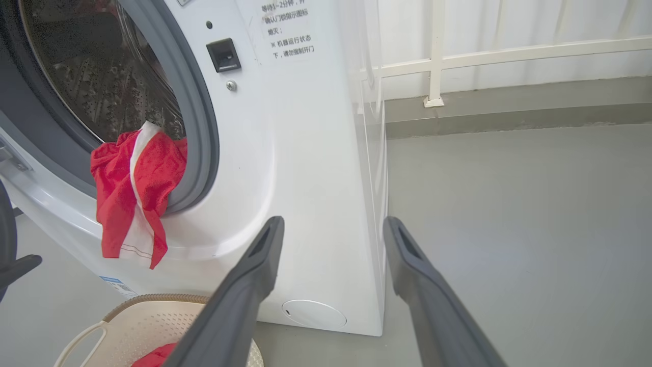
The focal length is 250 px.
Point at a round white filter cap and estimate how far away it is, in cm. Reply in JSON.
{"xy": [314, 313], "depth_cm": 38.2}
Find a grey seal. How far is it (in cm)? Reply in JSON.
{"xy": [196, 128], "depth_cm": 22.8}
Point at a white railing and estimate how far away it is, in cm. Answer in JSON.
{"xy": [435, 56], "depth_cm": 77.9}
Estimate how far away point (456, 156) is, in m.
0.750
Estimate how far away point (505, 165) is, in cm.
67.4
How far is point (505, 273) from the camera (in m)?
0.451
